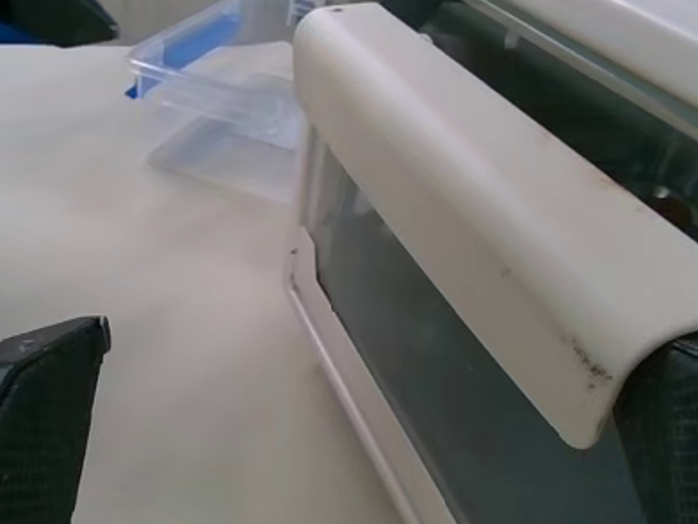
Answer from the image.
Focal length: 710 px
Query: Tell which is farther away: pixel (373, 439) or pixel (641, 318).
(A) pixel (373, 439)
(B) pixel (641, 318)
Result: (A) pixel (373, 439)
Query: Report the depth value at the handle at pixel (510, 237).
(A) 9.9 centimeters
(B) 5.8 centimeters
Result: (A) 9.9 centimeters
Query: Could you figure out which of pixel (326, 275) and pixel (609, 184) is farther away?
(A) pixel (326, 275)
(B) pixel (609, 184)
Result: (A) pixel (326, 275)
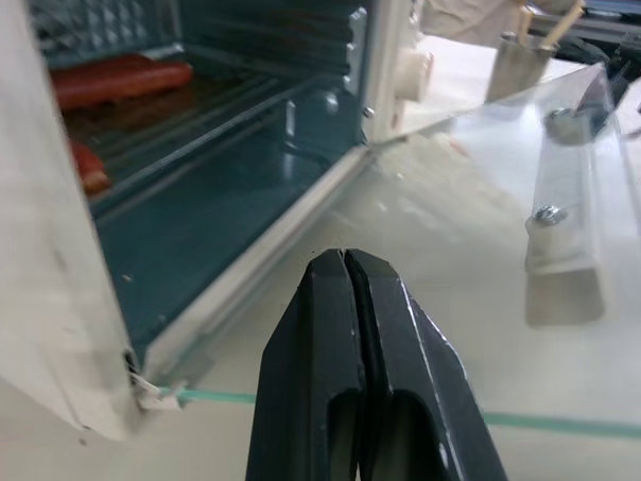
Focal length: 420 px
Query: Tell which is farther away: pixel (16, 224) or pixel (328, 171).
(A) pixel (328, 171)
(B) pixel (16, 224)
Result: (A) pixel (328, 171)
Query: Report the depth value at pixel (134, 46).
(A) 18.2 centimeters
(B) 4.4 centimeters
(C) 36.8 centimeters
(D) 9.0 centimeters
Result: (C) 36.8 centimeters
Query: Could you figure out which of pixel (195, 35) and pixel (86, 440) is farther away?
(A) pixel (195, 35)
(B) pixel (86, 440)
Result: (A) pixel (195, 35)
